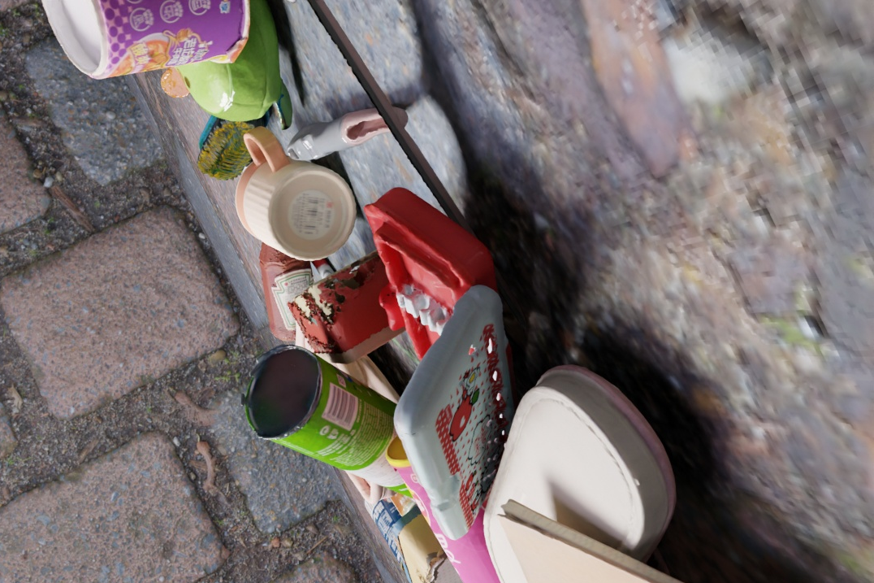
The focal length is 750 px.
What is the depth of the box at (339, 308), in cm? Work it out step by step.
Opposite edges: (297, 326), (388, 278)
True size ≈ 8.1 cm
Size in the image = √((388 - 297)² + (326 - 278)²) = 103 px
Depth = focal length · true size / size in the image = 750 · 8.1 / 103 = 59.0 cm
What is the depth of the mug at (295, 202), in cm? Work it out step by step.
Opposite edges: (243, 172), (348, 238)
True size ≈ 10.8 cm
Size in the image = √((348 - 243)² + (238 - 172)²) = 124 px
Depth = focal length · true size / size in the image = 750 · 10.8 / 124 = 65.3 cm
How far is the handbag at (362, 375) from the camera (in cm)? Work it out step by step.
Opposite edges: (299, 326), (370, 505)
True size ≈ 20.1 cm
Size in the image = √((370 - 299)² + (505 - 326)²) = 193 px
Depth = focal length · true size / size in the image = 750 · 20.1 / 193 = 78.1 cm
